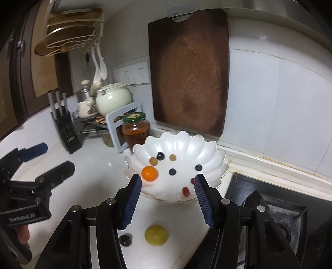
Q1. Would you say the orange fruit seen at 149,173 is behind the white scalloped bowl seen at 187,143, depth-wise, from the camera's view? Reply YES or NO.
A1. NO

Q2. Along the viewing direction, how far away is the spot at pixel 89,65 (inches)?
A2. 19.3 inches

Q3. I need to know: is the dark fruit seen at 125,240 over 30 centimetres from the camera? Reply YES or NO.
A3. NO

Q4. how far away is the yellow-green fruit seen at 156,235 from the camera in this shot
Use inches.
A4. 7.5 inches

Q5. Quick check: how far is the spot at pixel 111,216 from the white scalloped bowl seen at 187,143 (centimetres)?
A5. 40.1 centimetres

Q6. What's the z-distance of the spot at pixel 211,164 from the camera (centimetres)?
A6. 36.8 centimetres

